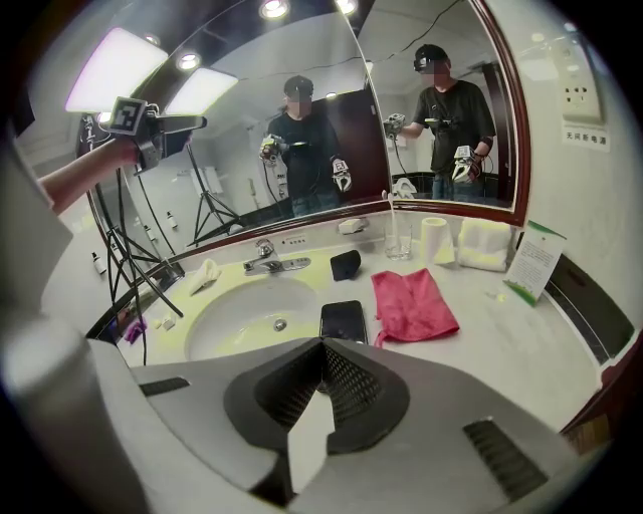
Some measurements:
deeper of the paper roll at column 434, row 240 and the dish at column 352, row 226	The dish
the spot at column 238, row 277 depth value	54.1 cm
the spot at column 361, row 315 depth estimate	26.5 cm
lens-to-spot at column 255, row 232 distance	57.4 cm
